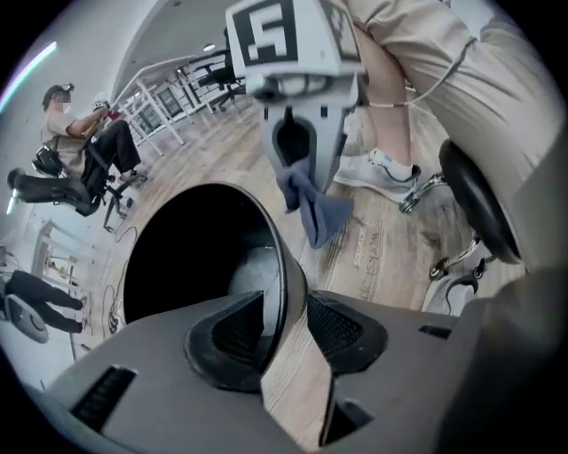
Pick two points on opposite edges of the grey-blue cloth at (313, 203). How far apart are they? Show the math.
Physical size ≈ 9.4 cm
Opposite edges: (283, 172), (338, 230)
Size in pixels = √((338 - 283)² + (230 - 172)²) = 80 px
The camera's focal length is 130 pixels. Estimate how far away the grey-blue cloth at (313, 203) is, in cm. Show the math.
Distance from the camera = focal length × physical size / size in pixels = 130 × 9.4 / 80 = 15.3 cm
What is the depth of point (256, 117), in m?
0.832
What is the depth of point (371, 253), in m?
0.305
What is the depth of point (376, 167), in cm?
30.7
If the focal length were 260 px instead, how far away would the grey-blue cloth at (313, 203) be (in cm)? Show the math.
Distance from the camera = focal length × physical size / size in pixels = 260 × 9.4 / 80 = 30.6 cm
